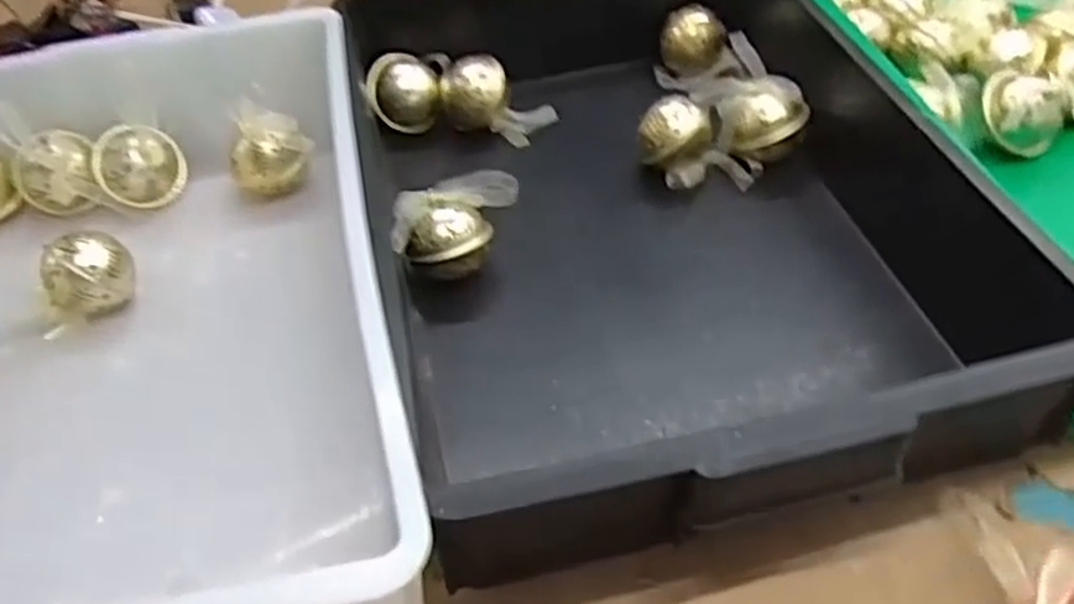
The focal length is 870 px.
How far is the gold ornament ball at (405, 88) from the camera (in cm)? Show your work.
Edge pixels: (401, 52), (401, 133)
True size ≈ 6.7 cm
Apparent size = 133 - 52 = 81 px
Depth = focal length × true size / apparent size = 870 × 6.7 / 81 = 72.0 cm
